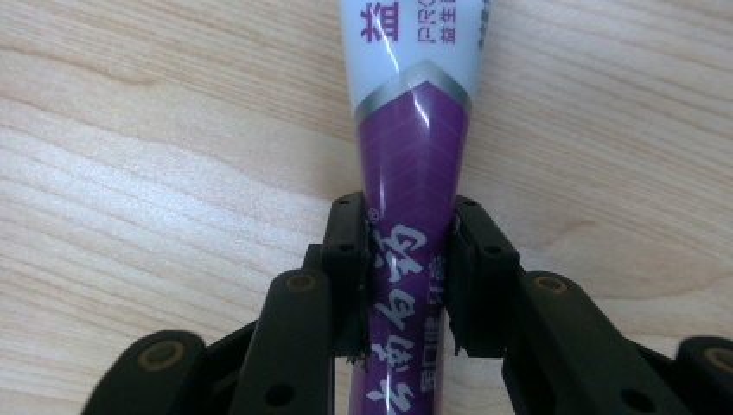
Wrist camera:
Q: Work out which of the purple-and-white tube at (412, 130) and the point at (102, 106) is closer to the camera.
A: the purple-and-white tube at (412, 130)
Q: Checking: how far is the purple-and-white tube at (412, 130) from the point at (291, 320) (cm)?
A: approximately 4.3 cm
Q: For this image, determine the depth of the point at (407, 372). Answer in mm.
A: approximately 87 mm
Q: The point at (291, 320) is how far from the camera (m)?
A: approximately 0.061 m
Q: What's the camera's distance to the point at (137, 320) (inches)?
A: approximately 4.9 in
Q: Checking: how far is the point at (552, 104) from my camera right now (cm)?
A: approximately 10.8 cm
